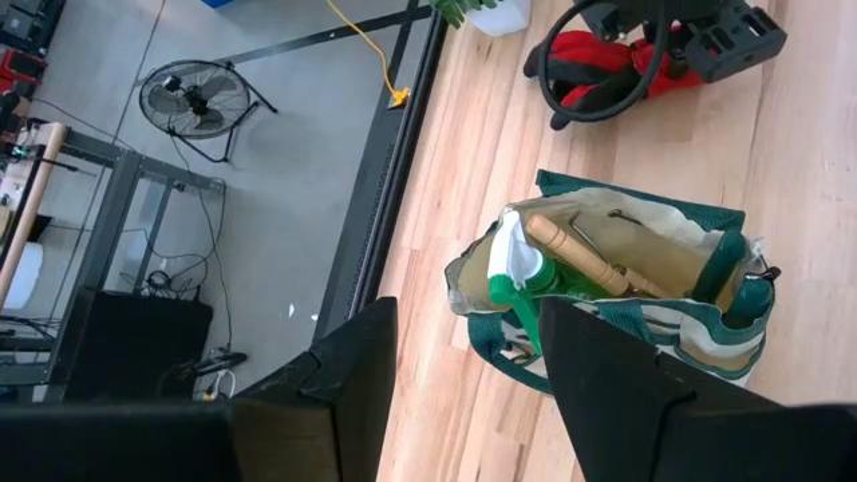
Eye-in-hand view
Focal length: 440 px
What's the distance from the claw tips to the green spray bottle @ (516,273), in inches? ~7.0 inches
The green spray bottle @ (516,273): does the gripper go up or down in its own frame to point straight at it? down
